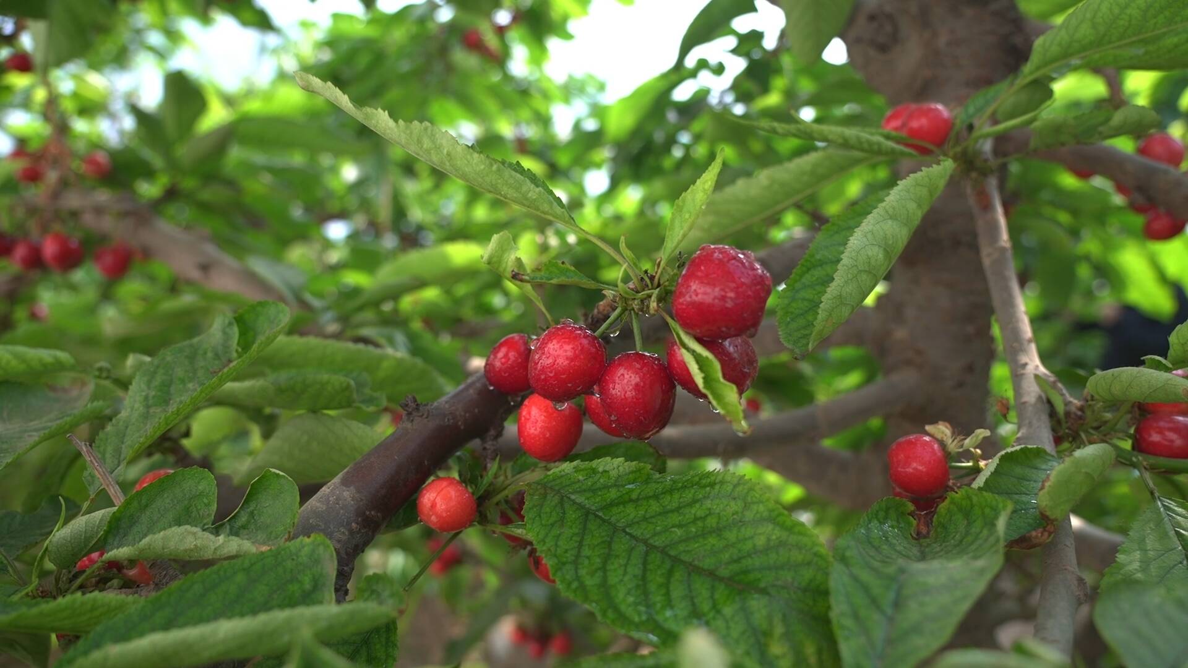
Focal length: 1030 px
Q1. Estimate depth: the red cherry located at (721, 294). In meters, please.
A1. about 0.223 m

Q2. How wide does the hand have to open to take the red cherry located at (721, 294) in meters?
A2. about 0.022 m

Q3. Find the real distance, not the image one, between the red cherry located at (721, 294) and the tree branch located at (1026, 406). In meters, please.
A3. about 0.103 m

